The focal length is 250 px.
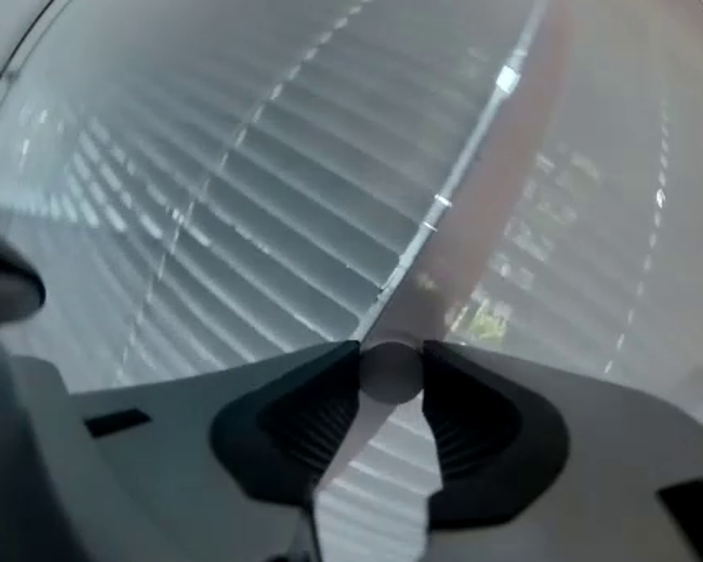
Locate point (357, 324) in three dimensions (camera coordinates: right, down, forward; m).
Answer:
(0.003, 0.028, 0.161)

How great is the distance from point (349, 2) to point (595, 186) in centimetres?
27.7

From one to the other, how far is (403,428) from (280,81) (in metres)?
0.272

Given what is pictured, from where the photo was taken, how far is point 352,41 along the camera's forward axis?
0.477 ft

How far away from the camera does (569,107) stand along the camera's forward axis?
121 mm

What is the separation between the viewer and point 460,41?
0.433 ft

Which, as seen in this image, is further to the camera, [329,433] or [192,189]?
[192,189]

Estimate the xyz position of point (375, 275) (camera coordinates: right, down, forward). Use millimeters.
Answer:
(15, -3, 157)

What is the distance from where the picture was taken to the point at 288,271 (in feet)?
0.543

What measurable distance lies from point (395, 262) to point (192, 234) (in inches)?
5.93

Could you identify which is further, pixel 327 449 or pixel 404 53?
pixel 404 53

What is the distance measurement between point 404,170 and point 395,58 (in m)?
0.099

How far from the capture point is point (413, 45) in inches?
5.46

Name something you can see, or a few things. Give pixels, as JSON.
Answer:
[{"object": "thin tilt wand", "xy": [493, 171]}]

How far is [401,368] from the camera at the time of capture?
0.114 meters

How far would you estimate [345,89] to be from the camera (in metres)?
0.150

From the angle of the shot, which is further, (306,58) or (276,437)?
(306,58)

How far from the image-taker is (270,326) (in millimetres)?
170
